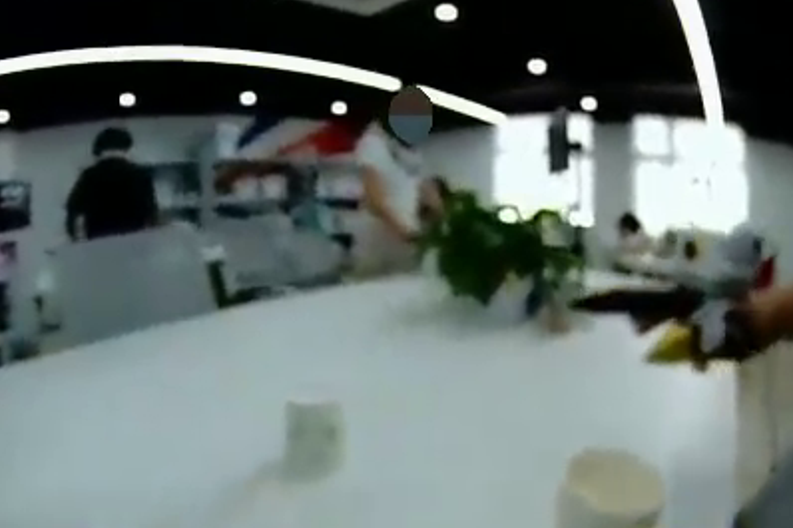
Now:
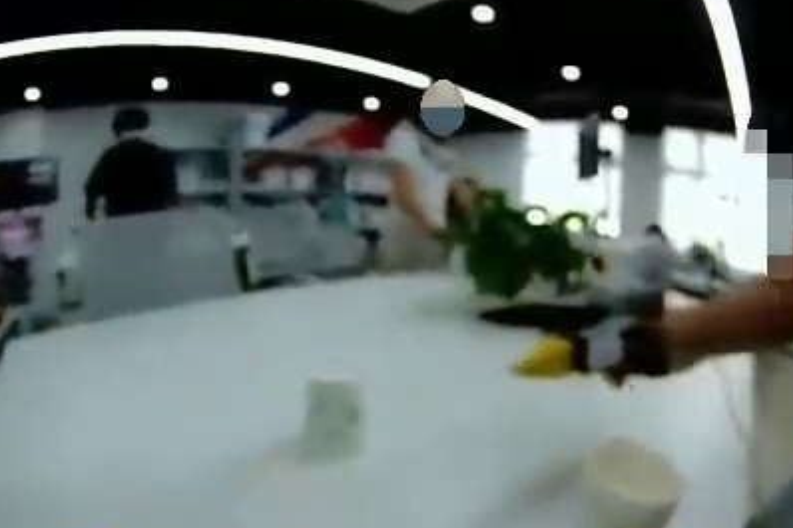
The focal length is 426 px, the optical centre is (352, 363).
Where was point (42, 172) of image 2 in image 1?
[15, 196]
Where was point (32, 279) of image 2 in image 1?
[10, 304]
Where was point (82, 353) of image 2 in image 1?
[63, 381]
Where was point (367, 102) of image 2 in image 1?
[335, 107]
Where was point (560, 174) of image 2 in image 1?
[531, 168]
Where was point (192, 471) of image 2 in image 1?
[178, 499]
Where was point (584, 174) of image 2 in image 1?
[555, 167]
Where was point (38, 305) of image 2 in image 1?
[17, 331]
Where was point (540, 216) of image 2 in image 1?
[512, 214]
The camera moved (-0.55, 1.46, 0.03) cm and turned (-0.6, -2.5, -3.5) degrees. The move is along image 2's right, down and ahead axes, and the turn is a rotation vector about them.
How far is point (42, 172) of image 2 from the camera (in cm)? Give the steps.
In image 1: (15, 196)
Lens distortion: too large to triangulate
Depth by eye ~ 206.8 cm
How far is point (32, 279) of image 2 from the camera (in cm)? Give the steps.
In image 1: (10, 304)
Lens distortion: too large to triangulate
Depth by eye ~ 233.0 cm
